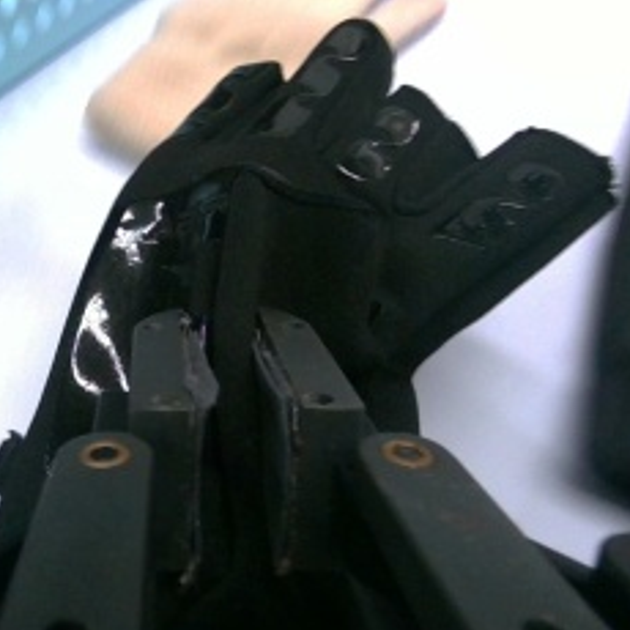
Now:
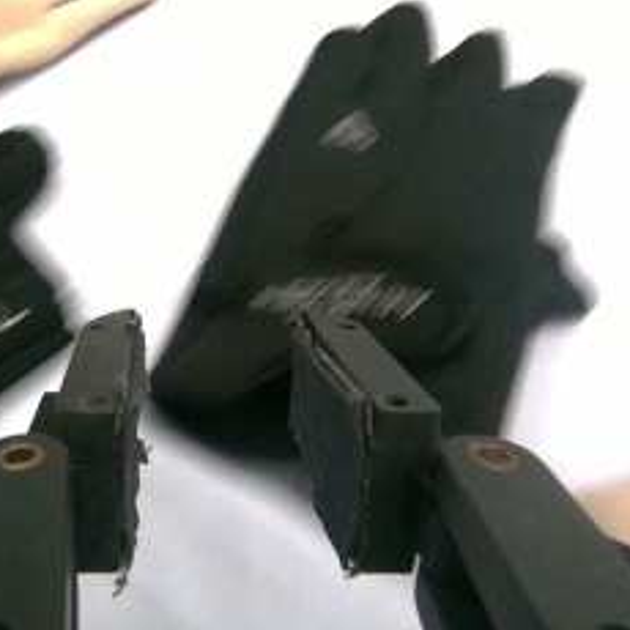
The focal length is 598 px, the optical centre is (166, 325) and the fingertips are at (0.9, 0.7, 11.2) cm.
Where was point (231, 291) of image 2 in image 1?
out of view
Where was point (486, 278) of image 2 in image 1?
out of view
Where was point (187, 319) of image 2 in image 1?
[607, 383]
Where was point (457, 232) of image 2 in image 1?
out of view
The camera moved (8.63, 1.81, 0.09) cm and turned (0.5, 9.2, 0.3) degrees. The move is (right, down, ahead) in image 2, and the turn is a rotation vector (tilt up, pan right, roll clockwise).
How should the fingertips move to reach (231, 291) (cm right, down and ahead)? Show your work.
Same point in image 1: out of view, so can't triangulate
Depth by eye ≈ 17.6 cm
Right of the camera = (x - centre x) · depth / focal length = (231 - 166) · 17.6 / 598 = 1.9 cm
Down from the camera = (y - centre y) · depth / focal length = (291 - 325) · 17.6 / 598 = -1.0 cm
Offset = (right, down, depth) - fingertips = (1.9, -1.0, 17.6) - (0.9, 0.7, 11.2) = (1.0, -1.7, 6.4) cm
If I closed now, would that point be between the fingertips? no
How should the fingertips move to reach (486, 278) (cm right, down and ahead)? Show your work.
Same point in image 1: out of view, so can't triangulate
Depth by eye ≈ 16.4 cm
Right of the camera = (x - centre x) · depth / focal length = (486 - 166) · 16.4 / 598 = 8.8 cm
Down from the camera = (y - centre y) · depth / focal length = (278 - 325) · 16.4 / 598 = -1.3 cm
Offset = (right, down, depth) - fingertips = (8.8, -1.3, 16.4) - (0.9, 0.7, 11.2) = (7.9, -2.0, 5.2) cm
If I closed now, would that point be between the fingertips? no
